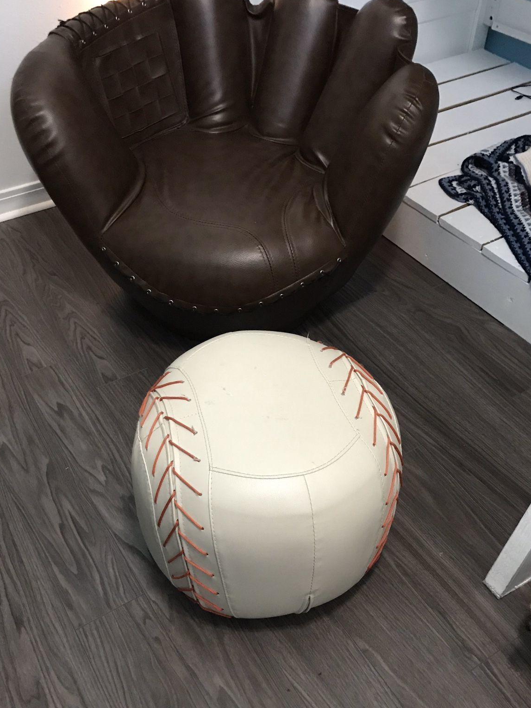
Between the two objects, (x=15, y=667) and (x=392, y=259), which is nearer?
(x=15, y=667)

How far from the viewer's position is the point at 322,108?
1.91m

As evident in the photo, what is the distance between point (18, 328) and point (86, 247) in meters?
0.38

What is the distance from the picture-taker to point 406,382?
181cm

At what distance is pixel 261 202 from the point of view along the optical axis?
1.76 m

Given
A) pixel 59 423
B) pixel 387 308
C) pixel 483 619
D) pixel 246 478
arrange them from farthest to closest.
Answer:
1. pixel 387 308
2. pixel 59 423
3. pixel 483 619
4. pixel 246 478

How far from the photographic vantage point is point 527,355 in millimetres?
1887

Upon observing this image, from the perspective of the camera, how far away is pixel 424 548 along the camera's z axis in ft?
4.80

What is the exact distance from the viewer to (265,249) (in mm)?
1664

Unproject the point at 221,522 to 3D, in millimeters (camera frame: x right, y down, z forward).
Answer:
(-70, 268, 1146)

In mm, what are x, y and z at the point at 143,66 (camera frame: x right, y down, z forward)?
(-321, -758, 1932)

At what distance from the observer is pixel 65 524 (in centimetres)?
150

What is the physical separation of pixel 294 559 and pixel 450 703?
0.39m

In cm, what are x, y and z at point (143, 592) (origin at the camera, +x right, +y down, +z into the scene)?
(-24, 46, 139)

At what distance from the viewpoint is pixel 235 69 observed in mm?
2012

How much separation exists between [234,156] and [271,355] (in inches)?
32.0

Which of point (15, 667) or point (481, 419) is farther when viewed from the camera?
point (481, 419)

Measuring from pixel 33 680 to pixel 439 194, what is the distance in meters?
1.64

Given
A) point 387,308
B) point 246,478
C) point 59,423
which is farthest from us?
point 387,308

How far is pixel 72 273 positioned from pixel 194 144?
522 mm

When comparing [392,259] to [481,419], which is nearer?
[481,419]

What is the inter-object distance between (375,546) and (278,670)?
0.28 meters

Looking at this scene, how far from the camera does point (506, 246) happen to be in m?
1.94
